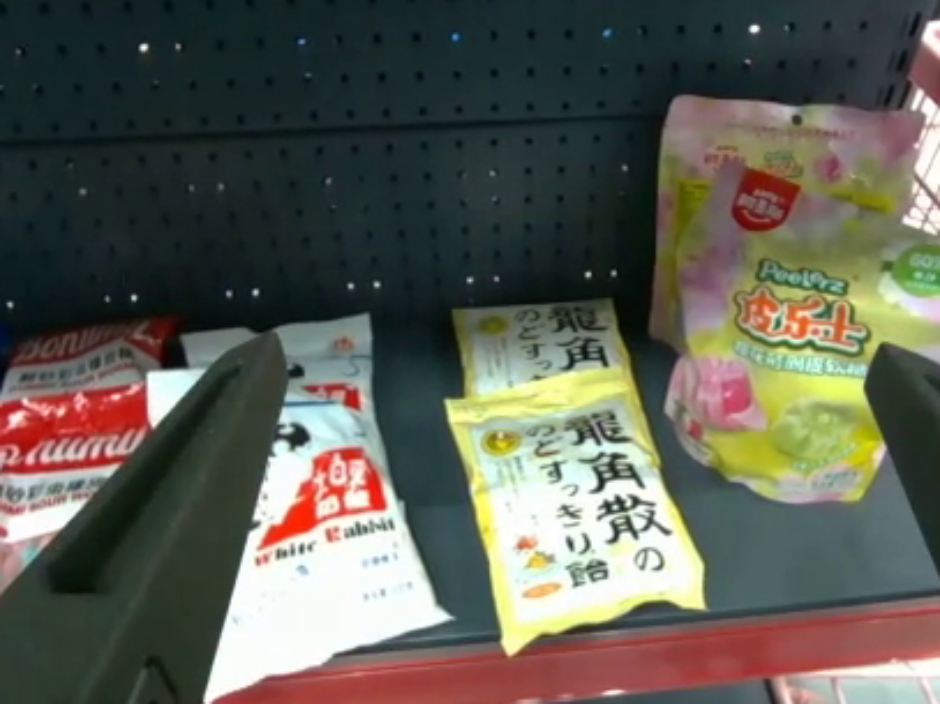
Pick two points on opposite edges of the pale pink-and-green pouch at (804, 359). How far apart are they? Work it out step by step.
Physical size: about 18.8 cm
Endpoints: (756, 490), (861, 209)
Size in pixels = sqrt((861 - 756)^2 + (490 - 209)^2) = 300 px
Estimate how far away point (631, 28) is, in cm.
48.0
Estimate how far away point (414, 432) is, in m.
0.535
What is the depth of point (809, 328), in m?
0.435
